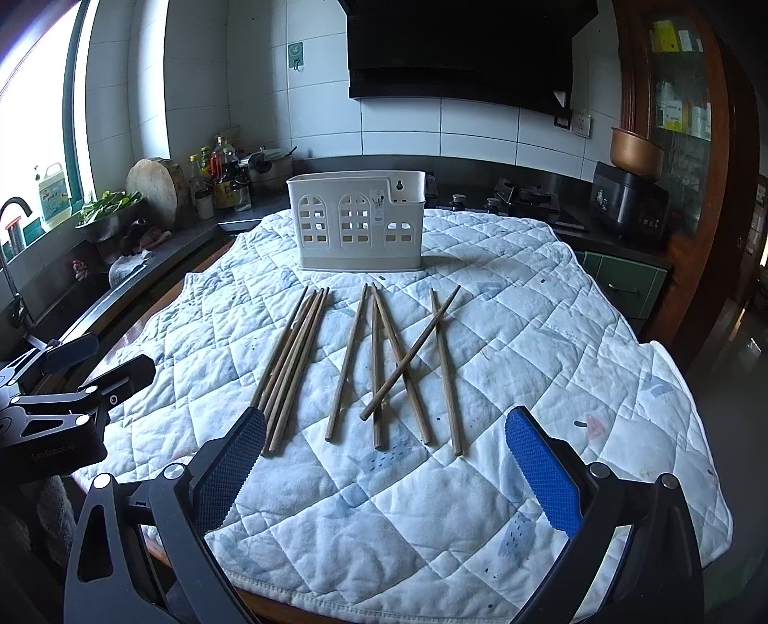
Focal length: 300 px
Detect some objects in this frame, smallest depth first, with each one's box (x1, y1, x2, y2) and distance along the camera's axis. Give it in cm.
1. white quilted mat: [75, 210, 732, 624], 16.1 cm
2. wooden chopstick: [372, 285, 385, 450], 21.1 cm
3. wooden chopstick: [430, 289, 463, 457], 23.6 cm
4. wooden chopstick: [265, 289, 326, 439], 23.8 cm
5. wooden chopstick: [373, 289, 432, 444], 25.6 cm
6. wooden chopstick: [269, 288, 330, 453], 29.7 cm
7. white plastic basket: [288, 171, 426, 272], 39.3 cm
8. black gas stove: [437, 179, 587, 231], 87.7 cm
9. metal cooking pot: [239, 147, 296, 197], 98.5 cm

